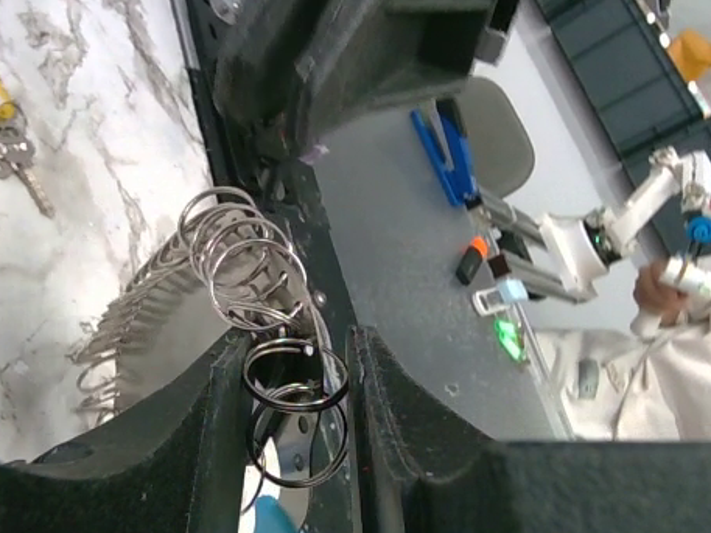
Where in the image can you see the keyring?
(235, 255)

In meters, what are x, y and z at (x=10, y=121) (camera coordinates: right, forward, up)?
(-0.178, 0.304, 0.074)

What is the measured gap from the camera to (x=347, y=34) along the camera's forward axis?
114 mm

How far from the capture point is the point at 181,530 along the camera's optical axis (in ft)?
0.229

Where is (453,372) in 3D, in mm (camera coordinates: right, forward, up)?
(97, 612, -105)

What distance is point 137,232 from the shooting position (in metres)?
0.348

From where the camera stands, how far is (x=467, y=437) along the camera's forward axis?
79 mm

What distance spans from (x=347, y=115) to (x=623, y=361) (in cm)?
106.1

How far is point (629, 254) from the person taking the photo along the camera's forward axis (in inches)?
42.66

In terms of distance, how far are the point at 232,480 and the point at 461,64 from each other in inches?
5.06

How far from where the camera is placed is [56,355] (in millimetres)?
274

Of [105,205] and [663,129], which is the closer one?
[105,205]

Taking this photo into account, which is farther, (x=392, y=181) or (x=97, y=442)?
(x=392, y=181)

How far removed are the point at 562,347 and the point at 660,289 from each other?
0.221 m

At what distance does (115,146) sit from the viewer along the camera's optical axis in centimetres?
36.4

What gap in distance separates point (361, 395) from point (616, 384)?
41.49 inches

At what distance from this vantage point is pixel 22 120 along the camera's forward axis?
12.30 inches

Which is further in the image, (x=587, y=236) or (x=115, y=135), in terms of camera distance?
(x=587, y=236)
